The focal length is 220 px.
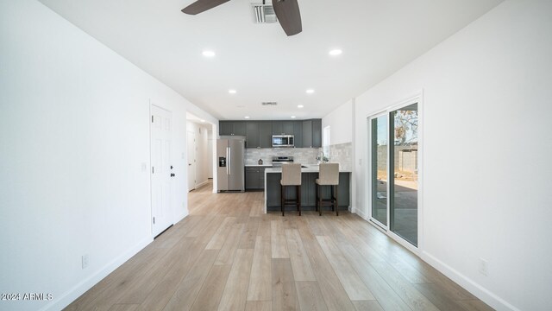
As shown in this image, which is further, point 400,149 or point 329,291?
point 400,149

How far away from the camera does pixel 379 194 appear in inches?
155

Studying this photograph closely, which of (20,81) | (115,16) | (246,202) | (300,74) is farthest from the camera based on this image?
(246,202)

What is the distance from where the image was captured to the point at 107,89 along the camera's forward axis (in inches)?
93.8

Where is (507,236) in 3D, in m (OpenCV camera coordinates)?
(1.78, 0.62, 1.70)

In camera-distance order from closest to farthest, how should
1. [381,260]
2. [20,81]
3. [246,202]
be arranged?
[20,81] < [381,260] < [246,202]

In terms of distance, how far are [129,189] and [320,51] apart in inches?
111

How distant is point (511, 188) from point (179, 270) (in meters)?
3.09

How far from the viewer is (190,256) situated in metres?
2.76

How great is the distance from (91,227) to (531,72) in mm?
3830

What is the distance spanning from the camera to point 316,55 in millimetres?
2607

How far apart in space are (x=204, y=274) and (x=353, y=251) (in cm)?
182

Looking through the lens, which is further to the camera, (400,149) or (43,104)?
(400,149)

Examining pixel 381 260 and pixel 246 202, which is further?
pixel 246 202

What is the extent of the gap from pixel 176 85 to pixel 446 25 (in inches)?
143

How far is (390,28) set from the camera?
203 cm

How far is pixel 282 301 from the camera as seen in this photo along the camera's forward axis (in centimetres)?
188

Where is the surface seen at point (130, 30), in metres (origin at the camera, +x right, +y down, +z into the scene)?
(-1.35, -1.16, 2.05)

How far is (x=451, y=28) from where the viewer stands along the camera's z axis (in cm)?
206

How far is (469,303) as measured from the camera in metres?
1.84

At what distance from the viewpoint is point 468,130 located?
6.64ft

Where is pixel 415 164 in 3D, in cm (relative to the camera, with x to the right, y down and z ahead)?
(184, 12, 291)

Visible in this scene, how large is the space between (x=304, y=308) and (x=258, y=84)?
10.1 feet
